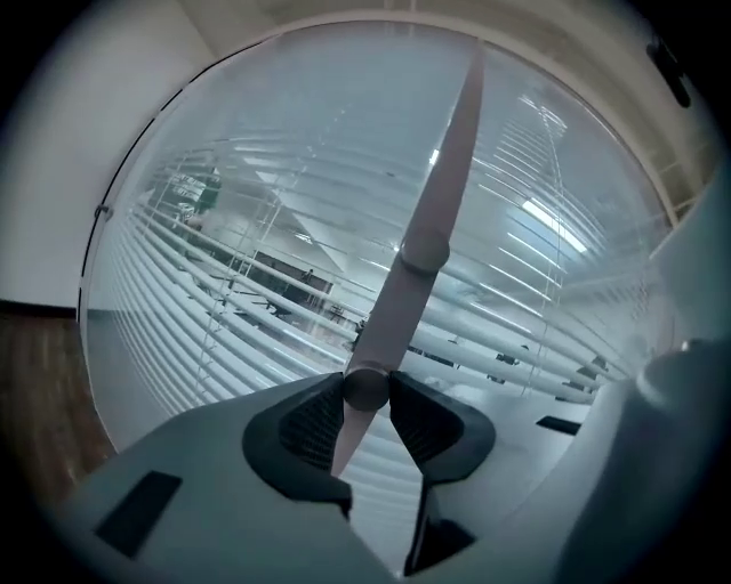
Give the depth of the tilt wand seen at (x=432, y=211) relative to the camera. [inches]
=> approximately 4.7 inches
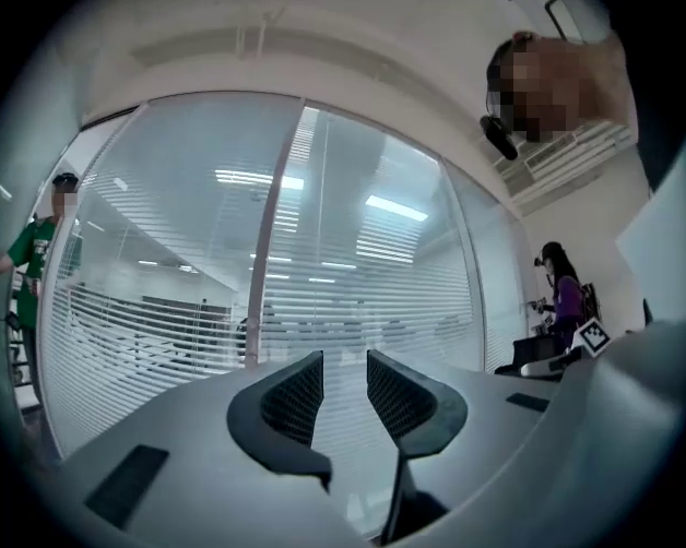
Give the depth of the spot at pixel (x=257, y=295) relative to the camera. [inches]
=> approximately 14.3 inches
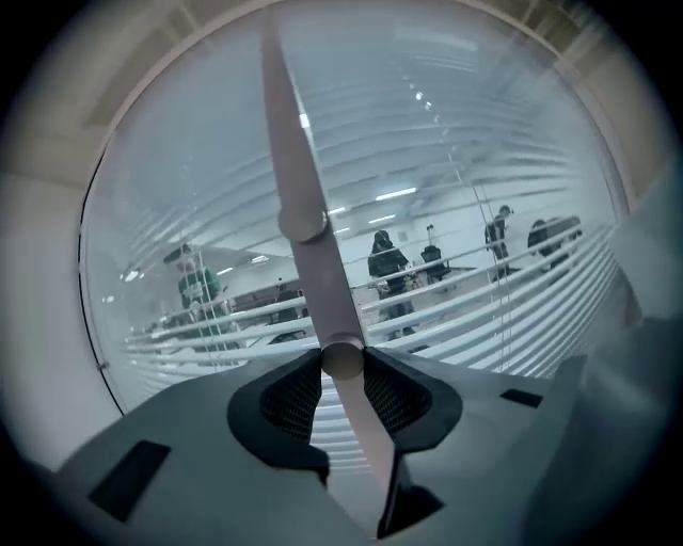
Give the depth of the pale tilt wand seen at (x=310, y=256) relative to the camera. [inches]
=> approximately 4.7 inches
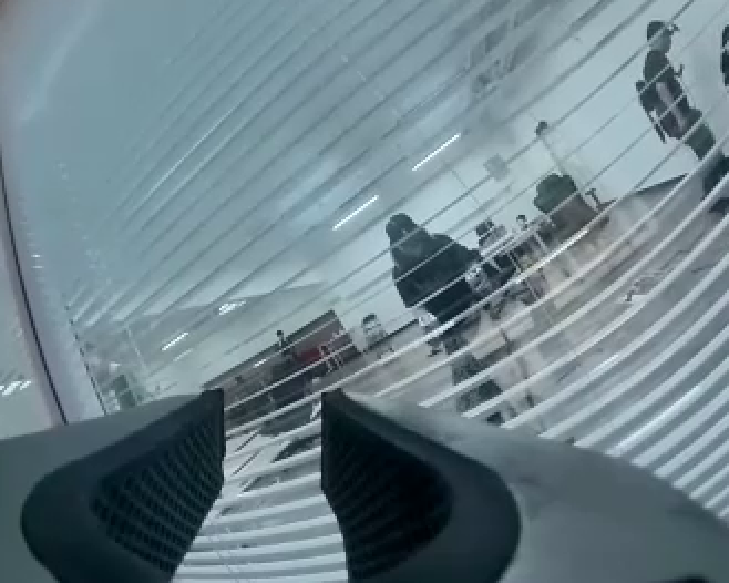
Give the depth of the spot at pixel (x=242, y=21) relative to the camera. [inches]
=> approximately 9.2 inches
